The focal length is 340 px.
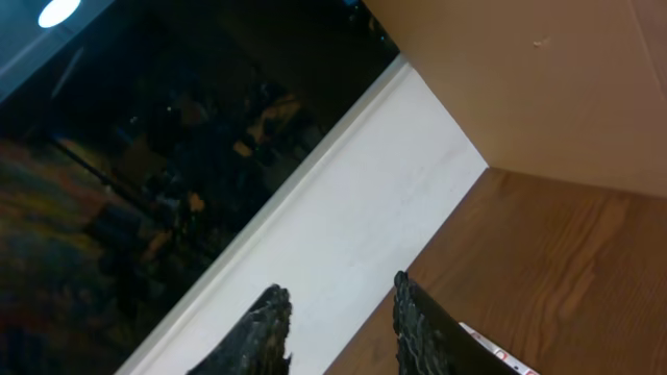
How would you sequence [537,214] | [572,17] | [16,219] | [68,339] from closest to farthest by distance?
1. [572,17]
2. [537,214]
3. [68,339]
4. [16,219]

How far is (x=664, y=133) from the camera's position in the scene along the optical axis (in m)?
0.49

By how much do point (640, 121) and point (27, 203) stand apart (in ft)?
9.69

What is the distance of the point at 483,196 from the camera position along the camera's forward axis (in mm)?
855

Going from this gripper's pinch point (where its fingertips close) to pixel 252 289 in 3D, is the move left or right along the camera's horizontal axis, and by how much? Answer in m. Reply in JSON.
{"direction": "left", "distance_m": 0.159}

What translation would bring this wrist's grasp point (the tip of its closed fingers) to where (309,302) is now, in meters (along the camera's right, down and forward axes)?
(-0.047, 0.226, 0.660)

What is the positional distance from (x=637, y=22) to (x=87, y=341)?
267.0 centimetres

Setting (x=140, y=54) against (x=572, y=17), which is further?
(x=140, y=54)

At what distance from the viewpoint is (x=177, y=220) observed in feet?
8.37

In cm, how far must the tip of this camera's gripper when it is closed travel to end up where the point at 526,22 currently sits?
55.0

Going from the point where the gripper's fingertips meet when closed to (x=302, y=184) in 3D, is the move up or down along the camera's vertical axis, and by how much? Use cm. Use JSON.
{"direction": "up", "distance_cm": 3.7}

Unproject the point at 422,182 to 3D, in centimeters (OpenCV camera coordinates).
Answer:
(22.6, -0.8, 82.7)

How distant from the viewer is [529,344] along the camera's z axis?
56.6 centimetres

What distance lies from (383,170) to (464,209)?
26.0cm

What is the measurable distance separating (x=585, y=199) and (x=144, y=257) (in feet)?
8.63

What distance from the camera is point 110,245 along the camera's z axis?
2.38 metres

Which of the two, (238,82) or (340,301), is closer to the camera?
(340,301)

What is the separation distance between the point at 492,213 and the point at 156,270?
2.37 meters

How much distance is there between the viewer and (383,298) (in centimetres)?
84.0

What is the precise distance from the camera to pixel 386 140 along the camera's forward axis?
0.76 m

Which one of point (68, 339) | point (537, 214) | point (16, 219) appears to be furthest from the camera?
point (16, 219)

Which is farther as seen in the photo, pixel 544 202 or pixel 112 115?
pixel 112 115

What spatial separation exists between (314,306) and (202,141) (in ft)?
6.76

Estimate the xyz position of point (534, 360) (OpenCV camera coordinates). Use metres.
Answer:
(0.333, 0.286, 0.546)

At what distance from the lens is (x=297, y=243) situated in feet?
2.35

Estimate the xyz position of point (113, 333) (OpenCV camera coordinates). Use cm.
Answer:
(-137.0, 93.3, 211.0)

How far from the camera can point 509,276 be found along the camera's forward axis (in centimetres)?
67.0
